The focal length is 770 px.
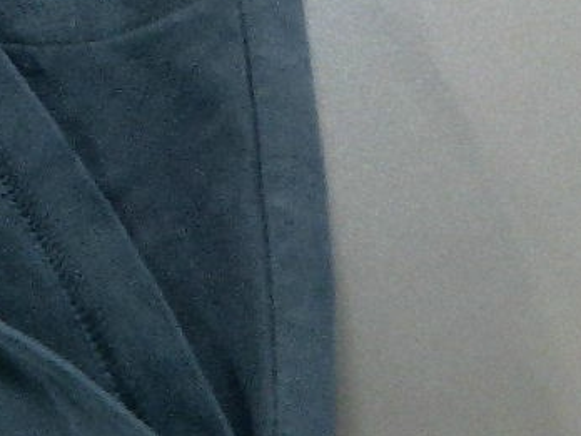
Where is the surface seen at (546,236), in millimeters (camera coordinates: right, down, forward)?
(64, 4, 202)

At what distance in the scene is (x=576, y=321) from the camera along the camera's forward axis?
0.20 metres

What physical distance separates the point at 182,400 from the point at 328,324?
0.129ft

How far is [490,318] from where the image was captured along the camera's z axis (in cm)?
19.9

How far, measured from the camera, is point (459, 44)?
20.8cm

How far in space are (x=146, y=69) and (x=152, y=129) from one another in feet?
0.05

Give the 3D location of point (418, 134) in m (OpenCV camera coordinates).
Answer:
(0.033, -0.022, 0.205)

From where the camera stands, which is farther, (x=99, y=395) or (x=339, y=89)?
(x=339, y=89)

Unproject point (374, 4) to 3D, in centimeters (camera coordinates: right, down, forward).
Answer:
(2.2, -5.7, 20.9)

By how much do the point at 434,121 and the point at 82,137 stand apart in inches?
3.62

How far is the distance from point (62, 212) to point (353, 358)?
82 mm

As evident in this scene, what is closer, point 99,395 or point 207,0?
point 99,395

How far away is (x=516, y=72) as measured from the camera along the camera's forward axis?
20.7 centimetres

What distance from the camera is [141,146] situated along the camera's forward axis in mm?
197

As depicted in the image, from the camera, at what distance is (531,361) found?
19.8 centimetres

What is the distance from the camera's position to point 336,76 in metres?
0.21

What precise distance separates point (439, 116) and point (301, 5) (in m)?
0.05

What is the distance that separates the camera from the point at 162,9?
198mm

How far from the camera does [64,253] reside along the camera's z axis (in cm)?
18.7

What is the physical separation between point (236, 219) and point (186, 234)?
1.4cm
